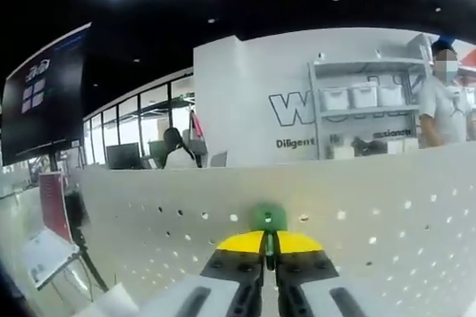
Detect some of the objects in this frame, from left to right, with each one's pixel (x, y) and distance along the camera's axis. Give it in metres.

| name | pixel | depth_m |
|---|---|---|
| black computer monitor | [123, 156] | 2.062 |
| white storage bin | [334, 98] | 1.877 |
| white metal shelf | [358, 112] | 1.812 |
| white storage bin | [364, 95] | 1.764 |
| white metal shelf | [381, 64] | 1.876 |
| white storage bin | [392, 95] | 1.717 |

